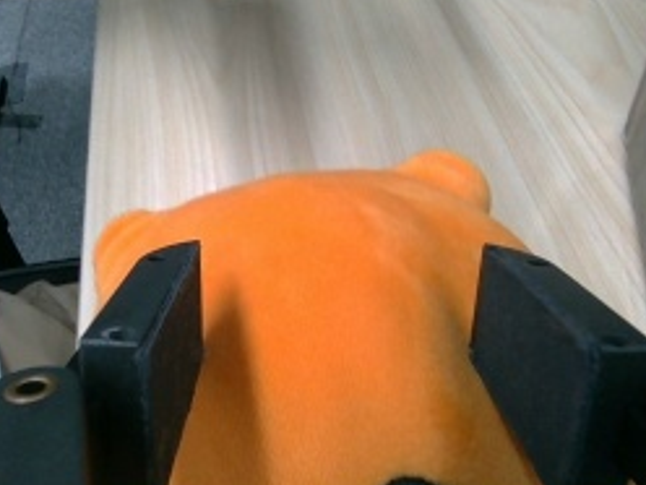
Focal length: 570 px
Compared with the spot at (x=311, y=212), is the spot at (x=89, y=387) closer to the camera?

Yes.

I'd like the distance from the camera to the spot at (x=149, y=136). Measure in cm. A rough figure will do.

27

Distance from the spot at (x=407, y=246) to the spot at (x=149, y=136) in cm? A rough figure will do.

20

